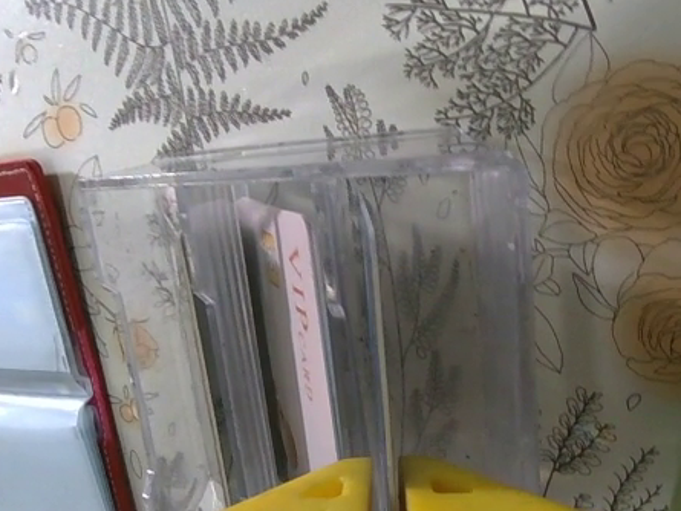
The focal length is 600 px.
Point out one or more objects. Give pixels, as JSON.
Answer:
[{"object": "clear box", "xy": [452, 288]}]

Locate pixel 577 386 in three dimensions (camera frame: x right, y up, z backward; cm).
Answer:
(5.9, -3.3, -14.5)

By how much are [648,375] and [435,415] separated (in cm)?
5.5

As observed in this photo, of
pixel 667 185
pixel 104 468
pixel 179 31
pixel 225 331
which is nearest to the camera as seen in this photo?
pixel 667 185

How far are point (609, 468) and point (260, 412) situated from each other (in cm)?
9.0

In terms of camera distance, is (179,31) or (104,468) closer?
(179,31)

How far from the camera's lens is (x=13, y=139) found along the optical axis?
204 mm

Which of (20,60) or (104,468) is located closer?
(20,60)

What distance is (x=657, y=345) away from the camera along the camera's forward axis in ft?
0.44

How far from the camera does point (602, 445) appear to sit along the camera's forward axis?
146mm

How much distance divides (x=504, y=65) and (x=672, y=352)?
7.7 cm

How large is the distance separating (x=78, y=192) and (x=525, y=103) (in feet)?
0.47

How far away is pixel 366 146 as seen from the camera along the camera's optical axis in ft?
0.49

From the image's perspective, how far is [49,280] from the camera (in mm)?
201

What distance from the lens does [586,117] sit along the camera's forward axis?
5.09 inches

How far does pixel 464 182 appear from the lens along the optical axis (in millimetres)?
143

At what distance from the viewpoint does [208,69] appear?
16.6 cm

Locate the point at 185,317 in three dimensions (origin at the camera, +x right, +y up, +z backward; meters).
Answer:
(-0.048, -0.019, -0.191)
